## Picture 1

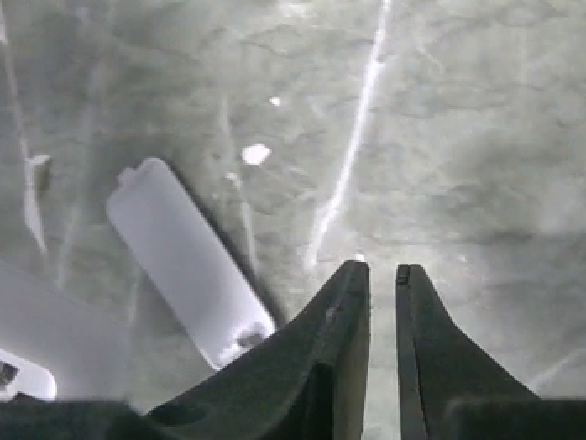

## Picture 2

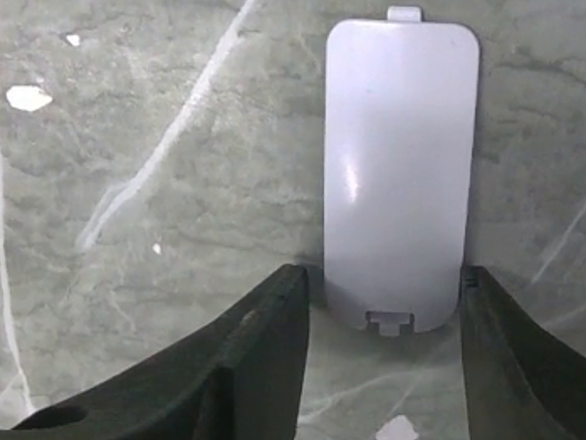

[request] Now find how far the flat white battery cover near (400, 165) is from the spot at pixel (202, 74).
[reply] 4.1 cm
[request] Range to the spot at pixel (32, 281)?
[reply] 16.5 cm
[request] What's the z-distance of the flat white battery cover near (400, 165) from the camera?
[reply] 13.8 cm
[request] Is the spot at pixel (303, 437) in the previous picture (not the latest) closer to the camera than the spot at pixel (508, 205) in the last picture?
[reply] yes
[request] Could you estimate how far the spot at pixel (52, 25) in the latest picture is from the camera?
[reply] 13.9 cm
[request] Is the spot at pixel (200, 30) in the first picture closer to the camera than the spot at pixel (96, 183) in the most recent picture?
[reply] no
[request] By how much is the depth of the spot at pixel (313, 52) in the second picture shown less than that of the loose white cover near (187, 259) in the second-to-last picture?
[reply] 8.0 cm
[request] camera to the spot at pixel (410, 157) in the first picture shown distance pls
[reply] 16.9 cm
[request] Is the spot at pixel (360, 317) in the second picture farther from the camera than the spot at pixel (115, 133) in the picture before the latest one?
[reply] no
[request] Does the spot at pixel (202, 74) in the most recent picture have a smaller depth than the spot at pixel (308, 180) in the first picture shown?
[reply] yes
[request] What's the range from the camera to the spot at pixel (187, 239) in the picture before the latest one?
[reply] 21.1 cm
